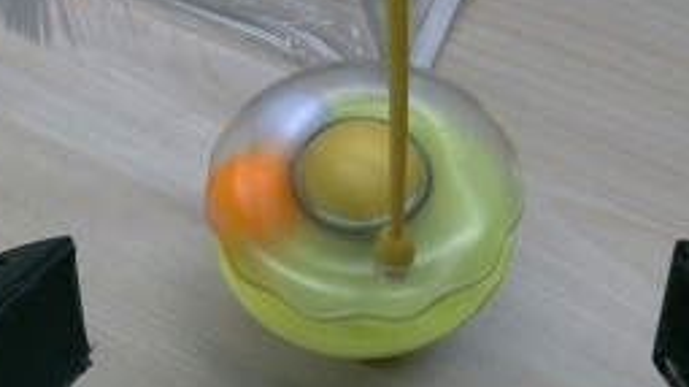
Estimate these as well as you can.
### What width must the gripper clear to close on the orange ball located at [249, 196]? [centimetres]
Approximately 2.3 centimetres.

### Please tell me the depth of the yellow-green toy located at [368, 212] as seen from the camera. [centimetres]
Roughly 14.7 centimetres.

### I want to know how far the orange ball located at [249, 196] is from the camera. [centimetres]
Approximately 15.3 centimetres.

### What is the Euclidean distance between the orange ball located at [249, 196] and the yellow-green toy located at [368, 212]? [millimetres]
Straight line: 31 millimetres.

